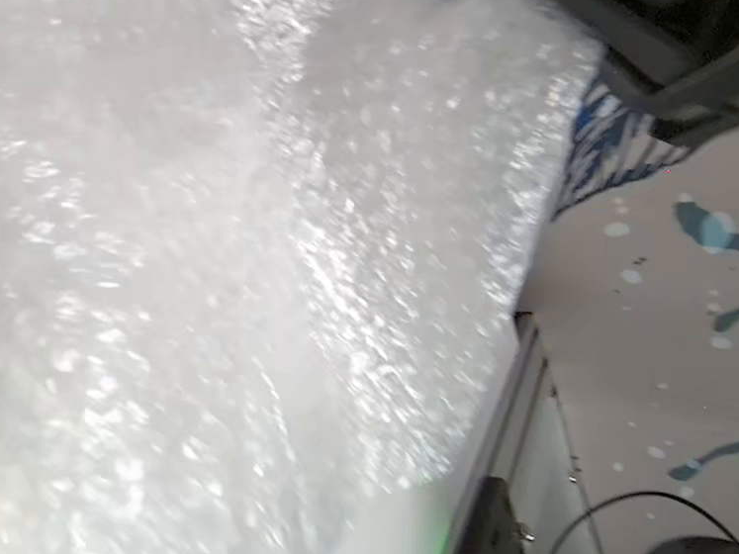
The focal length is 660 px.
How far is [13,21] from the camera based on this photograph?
153mm

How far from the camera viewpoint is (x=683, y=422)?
2.205 feet

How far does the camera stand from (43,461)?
152 mm

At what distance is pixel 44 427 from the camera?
5.99 inches

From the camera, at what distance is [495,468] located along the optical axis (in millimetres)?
508

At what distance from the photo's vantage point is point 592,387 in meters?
0.69

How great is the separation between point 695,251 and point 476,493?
26.7 centimetres

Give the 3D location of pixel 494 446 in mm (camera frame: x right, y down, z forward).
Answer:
(76, 108, 515)

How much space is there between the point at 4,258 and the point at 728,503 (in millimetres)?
678

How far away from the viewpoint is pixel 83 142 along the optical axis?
0.555ft

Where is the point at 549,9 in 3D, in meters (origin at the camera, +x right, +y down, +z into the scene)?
(0.057, -0.087, 0.260)

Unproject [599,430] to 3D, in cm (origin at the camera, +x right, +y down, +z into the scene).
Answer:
(18.9, 12.8, 70.5)

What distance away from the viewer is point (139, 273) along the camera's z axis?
182mm

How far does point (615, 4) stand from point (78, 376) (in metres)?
0.19

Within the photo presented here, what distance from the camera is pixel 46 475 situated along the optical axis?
0.15 metres
